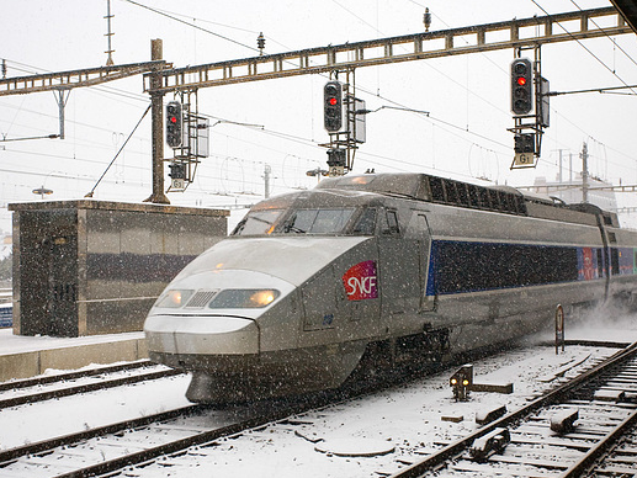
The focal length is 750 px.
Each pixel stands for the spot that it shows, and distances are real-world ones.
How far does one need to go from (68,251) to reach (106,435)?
7869mm

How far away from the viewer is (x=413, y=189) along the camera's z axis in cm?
1109

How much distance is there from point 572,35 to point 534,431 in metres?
9.37

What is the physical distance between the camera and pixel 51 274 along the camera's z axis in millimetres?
15349

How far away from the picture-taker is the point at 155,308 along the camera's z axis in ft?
28.5

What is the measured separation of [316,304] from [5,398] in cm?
474

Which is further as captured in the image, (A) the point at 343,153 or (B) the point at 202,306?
(A) the point at 343,153

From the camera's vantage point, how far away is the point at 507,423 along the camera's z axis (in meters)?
7.98

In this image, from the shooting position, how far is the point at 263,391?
8531 millimetres

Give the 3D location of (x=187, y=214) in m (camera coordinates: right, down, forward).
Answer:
(-3.02, -0.56, 17.37)

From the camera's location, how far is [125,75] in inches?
700

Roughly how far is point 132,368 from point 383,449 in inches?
273

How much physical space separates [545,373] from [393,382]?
257 centimetres

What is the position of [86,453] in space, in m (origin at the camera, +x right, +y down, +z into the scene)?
(-2.19, 2.03, 7.09)

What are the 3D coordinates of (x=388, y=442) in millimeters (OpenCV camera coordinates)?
(680, 1973, 7239)

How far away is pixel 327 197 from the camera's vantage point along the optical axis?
10051mm

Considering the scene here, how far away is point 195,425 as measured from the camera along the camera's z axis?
26.9 ft

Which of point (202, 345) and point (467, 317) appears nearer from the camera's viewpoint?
point (202, 345)

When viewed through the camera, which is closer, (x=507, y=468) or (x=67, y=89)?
(x=507, y=468)

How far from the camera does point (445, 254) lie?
1121cm

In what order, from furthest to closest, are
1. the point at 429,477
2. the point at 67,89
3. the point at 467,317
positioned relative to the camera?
the point at 67,89 > the point at 467,317 > the point at 429,477

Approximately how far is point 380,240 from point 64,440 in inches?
174

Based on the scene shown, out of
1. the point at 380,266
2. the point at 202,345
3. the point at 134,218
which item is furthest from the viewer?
the point at 134,218
